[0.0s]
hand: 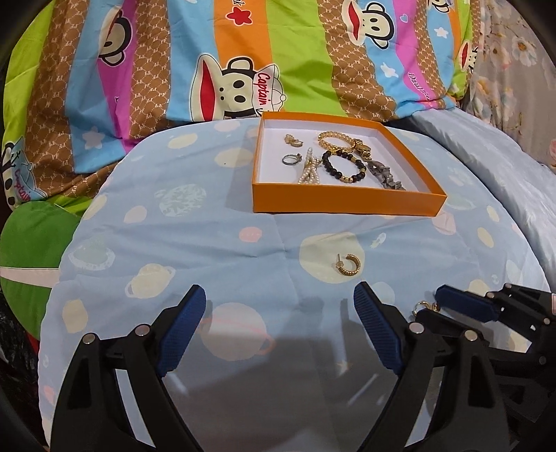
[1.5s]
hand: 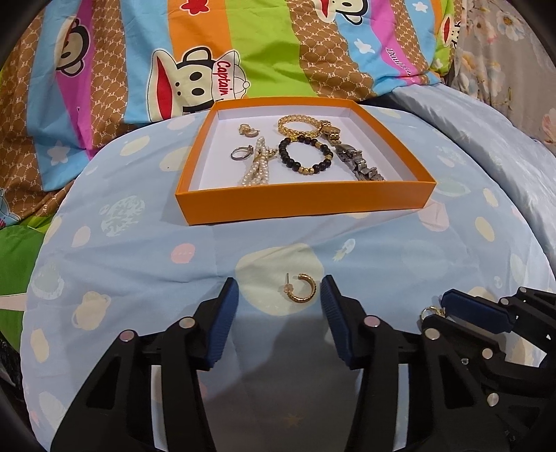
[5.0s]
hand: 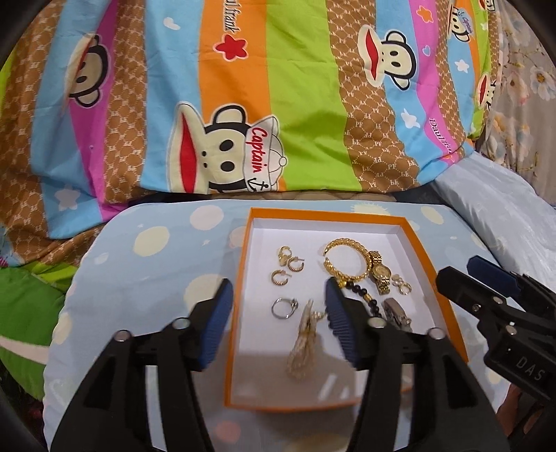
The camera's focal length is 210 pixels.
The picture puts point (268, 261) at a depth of 0.23 m.
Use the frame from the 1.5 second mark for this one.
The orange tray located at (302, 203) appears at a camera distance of 0.15 m.
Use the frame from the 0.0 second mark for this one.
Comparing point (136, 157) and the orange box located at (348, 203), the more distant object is point (136, 157).
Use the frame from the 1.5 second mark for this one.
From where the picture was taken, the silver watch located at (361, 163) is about 0.18 m away.
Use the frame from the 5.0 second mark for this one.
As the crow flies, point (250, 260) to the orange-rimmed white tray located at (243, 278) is 0.04 m.
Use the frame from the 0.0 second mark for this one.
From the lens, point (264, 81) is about 0.41 m away.
